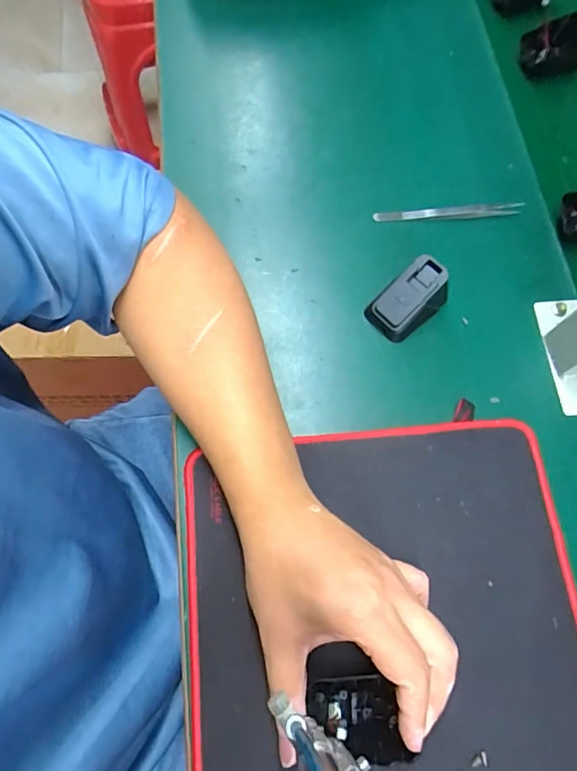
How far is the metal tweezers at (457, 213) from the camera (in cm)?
44.9
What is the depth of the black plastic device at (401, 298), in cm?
40.5
